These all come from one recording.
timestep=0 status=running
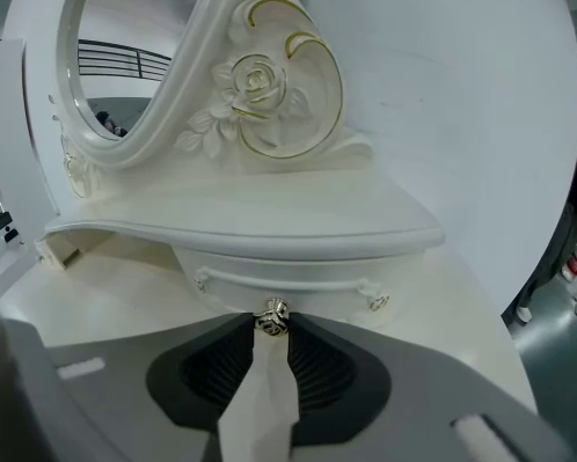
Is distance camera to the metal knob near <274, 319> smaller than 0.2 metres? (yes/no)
yes
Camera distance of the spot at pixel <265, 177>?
~0.199 metres
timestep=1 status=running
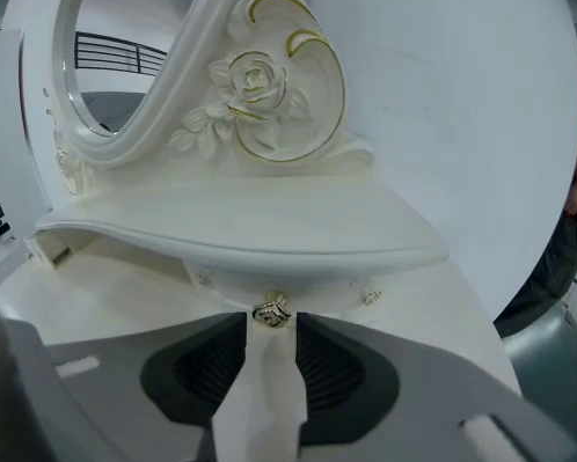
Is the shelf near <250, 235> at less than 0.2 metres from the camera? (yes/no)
yes
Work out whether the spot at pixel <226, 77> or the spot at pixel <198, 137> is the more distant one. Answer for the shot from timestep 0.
the spot at pixel <198, 137>
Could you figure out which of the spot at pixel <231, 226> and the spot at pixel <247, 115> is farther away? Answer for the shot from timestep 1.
the spot at pixel <247, 115>
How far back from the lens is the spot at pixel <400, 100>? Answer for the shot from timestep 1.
~0.154 metres
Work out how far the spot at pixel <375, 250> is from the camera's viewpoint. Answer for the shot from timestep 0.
~0.086 metres
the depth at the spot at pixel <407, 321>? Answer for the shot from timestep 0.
~0.139 metres
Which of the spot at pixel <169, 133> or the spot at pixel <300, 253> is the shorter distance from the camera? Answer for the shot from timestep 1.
the spot at pixel <300, 253>
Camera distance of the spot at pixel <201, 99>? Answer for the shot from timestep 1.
~0.162 metres
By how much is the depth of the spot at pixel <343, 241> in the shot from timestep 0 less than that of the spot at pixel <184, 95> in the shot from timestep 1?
0.055 metres
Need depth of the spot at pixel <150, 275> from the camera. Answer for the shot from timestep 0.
~0.216 metres
